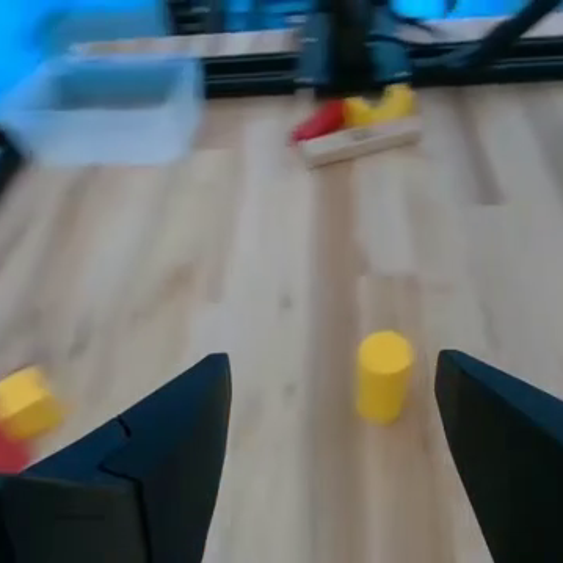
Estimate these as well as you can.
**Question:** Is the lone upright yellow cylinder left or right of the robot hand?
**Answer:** Right.

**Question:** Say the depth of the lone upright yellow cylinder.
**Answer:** 0.277m.

